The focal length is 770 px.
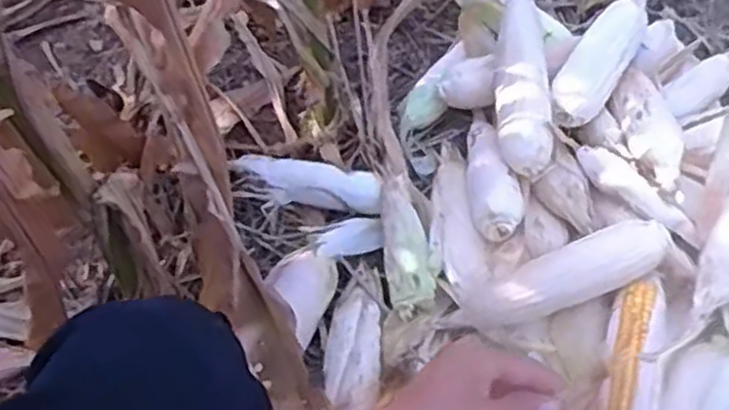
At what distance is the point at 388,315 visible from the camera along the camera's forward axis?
2.805ft

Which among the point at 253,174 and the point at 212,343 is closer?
the point at 212,343

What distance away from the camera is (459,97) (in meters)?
0.972

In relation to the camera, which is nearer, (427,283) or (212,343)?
(212,343)

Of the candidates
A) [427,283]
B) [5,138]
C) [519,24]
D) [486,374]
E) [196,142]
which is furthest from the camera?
[519,24]

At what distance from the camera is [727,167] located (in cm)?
84.0

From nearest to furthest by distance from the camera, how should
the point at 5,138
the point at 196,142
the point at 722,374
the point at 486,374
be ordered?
the point at 486,374, the point at 5,138, the point at 196,142, the point at 722,374

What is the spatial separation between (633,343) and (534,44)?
14.40 inches

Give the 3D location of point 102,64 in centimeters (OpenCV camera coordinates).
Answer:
(-37.4, -20.0, 109.6)

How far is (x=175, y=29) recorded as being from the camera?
0.515 meters

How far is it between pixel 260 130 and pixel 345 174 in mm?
174

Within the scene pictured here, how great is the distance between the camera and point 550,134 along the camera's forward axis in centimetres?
87.1

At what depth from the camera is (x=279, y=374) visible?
0.678m

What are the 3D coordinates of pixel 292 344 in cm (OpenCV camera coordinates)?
(-6.2, 11.9, 65.4)

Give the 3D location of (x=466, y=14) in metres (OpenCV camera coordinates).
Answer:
(0.136, -0.256, 1.028)

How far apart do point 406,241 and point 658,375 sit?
290 millimetres

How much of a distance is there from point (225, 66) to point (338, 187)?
27.8cm

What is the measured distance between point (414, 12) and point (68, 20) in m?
0.505

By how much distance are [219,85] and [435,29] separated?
32.9 centimetres

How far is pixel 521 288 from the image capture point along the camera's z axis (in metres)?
0.781

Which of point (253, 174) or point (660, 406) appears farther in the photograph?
point (253, 174)

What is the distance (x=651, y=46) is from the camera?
1.009 m

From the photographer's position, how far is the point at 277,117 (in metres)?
1.042
